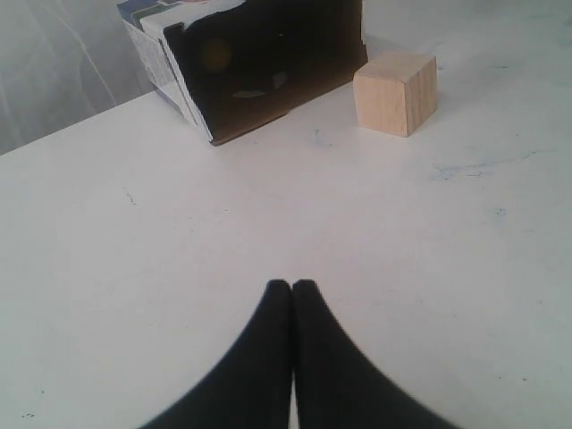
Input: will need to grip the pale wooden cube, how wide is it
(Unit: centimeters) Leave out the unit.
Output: 8.1
